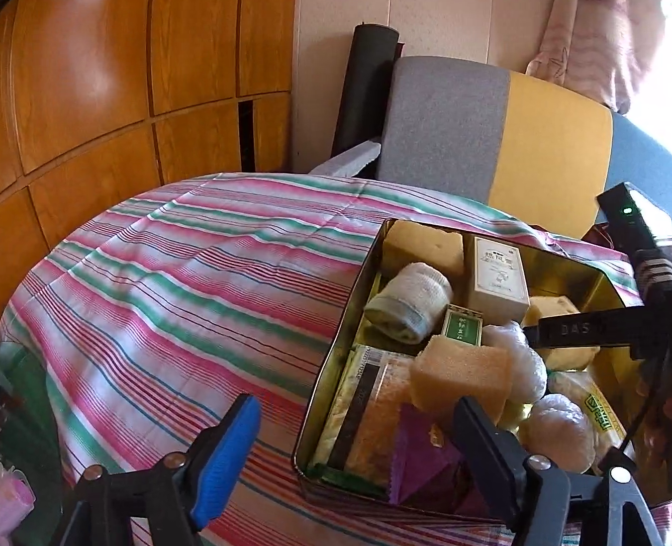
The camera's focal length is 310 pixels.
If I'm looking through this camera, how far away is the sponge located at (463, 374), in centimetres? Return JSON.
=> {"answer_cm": 14.1}
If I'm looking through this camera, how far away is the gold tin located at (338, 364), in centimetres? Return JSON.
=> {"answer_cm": 19.2}
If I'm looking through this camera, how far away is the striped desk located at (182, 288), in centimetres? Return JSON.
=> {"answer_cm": 31.1}
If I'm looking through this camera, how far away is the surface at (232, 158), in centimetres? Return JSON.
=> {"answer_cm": 102.1}
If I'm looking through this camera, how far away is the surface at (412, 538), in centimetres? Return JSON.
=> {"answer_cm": 12.0}
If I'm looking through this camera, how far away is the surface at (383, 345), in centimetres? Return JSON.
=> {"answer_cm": 24.1}
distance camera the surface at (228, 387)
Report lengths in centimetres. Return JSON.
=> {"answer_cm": 21.2}
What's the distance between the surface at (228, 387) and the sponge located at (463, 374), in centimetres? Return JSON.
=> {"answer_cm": 16.7}
